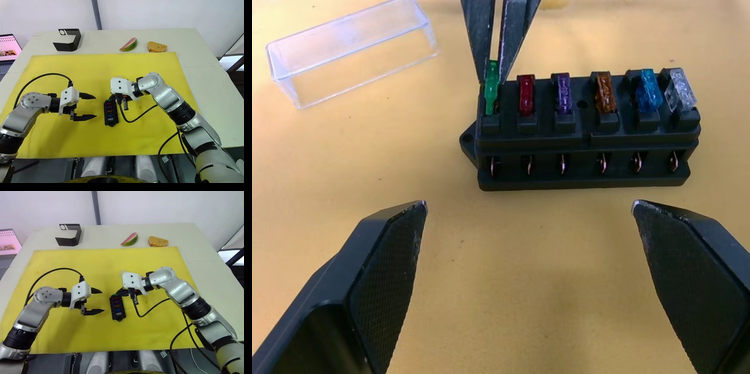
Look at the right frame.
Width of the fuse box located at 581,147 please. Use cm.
5.1 centimeters
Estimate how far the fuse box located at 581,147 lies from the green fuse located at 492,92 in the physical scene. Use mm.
44 millimeters
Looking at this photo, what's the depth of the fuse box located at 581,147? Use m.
0.130 meters
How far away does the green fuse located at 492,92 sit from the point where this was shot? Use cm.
12.7 centimeters
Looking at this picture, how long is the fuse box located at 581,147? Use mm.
103 millimeters
